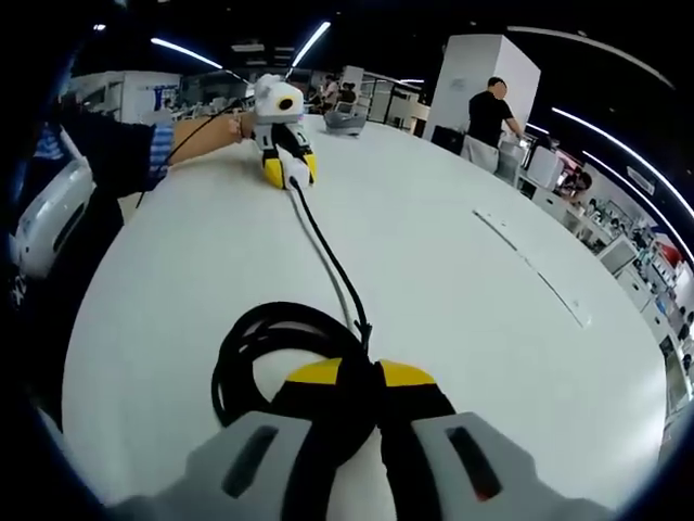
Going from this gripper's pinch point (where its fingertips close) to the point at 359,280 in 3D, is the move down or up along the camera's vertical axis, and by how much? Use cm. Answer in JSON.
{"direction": "up", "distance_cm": 3.9}

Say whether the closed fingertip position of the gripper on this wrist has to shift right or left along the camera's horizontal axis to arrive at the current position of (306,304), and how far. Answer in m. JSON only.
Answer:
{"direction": "left", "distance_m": 0.049}

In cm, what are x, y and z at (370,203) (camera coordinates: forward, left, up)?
(32.0, -1.7, 8.3)

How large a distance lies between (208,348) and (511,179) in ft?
8.772

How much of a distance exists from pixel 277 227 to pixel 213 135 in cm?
28.8

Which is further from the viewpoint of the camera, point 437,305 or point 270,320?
point 437,305

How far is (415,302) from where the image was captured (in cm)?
18.7

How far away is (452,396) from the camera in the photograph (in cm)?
12.4

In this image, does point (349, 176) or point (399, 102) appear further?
point (399, 102)

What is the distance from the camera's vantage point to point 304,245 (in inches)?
8.56

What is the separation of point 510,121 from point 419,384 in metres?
2.454

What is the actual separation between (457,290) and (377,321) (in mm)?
95

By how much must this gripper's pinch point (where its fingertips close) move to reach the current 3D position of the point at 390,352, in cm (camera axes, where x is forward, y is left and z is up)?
(1.9, -1.1, -0.6)

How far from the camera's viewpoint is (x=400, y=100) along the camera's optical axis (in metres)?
5.169

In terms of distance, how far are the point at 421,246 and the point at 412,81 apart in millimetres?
6737

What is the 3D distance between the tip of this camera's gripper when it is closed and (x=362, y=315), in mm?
36

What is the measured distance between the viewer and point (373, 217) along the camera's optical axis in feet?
0.947

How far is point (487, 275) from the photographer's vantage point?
24.0 cm

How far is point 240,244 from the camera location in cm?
20.0

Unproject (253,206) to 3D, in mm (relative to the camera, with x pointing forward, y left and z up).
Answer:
(258, 130, 68)

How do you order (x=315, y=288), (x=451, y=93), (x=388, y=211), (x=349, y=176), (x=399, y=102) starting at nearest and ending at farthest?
(x=315, y=288) < (x=388, y=211) < (x=349, y=176) < (x=451, y=93) < (x=399, y=102)

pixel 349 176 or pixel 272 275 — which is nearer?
pixel 272 275

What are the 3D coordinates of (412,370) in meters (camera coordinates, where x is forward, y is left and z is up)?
(0.097, -0.025, -0.051)

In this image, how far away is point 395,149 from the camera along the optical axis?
73.5 centimetres

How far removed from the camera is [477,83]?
6.358ft

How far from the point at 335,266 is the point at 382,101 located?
7.025m

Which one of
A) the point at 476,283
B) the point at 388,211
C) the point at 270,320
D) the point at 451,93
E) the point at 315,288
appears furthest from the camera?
the point at 451,93
